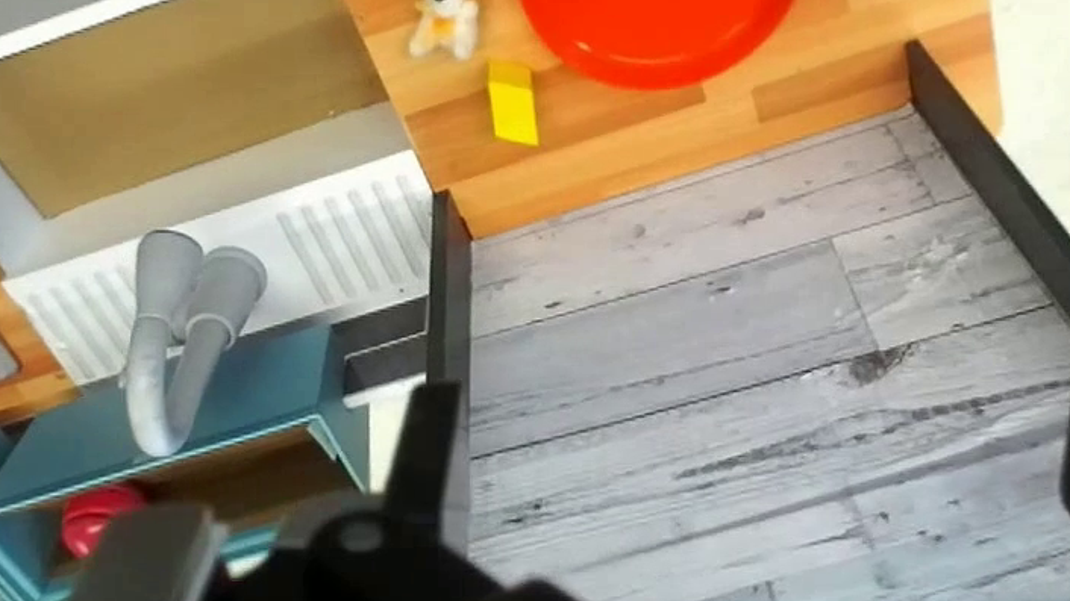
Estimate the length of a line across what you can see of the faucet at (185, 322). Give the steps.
Real span ≈ 12.1 cm
Edges: (148, 454), (205, 252)
Span in the image = sqrt((205 - 148)^2 + (454 - 252)^2) = 210 px
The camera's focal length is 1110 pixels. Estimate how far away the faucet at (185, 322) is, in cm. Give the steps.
Depth = focal length * real span / span in the image = 1110 * 12.1 / 210 = 64.0 cm
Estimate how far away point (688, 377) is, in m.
0.615
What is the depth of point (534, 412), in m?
0.632
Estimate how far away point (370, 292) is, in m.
0.820
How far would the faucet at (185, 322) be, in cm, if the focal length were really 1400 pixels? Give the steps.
Depth = focal length * real span / span in the image = 1400 * 12.1 / 210 = 80.7 cm
